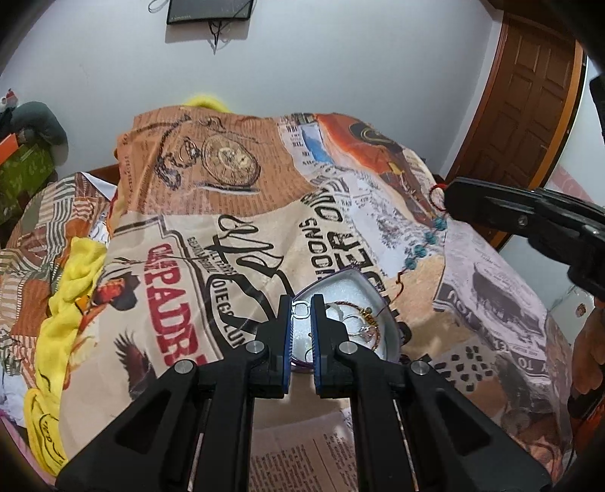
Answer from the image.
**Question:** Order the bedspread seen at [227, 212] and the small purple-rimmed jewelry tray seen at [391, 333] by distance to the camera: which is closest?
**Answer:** the small purple-rimmed jewelry tray

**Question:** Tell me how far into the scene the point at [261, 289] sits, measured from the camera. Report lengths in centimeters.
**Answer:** ~21.0 cm

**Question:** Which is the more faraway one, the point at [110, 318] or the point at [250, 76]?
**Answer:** the point at [250, 76]

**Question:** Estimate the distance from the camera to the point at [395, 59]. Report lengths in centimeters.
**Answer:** ~103.3 cm

